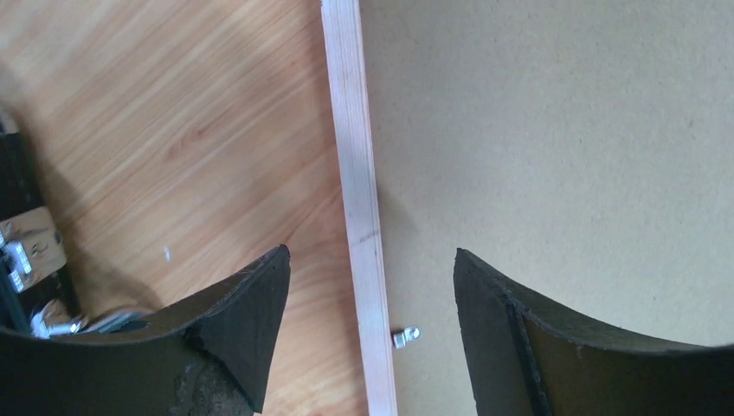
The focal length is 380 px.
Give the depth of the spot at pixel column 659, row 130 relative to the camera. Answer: 17.7cm
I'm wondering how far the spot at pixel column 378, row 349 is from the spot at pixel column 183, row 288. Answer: 10.6cm
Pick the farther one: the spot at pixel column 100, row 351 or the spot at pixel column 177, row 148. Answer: The spot at pixel column 177, row 148
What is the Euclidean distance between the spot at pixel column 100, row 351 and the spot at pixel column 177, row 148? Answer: 14.4cm
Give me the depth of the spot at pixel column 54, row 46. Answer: 15.3cm
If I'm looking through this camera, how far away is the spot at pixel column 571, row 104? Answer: 17.0cm
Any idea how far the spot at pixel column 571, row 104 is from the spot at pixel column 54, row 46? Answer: 22.4cm
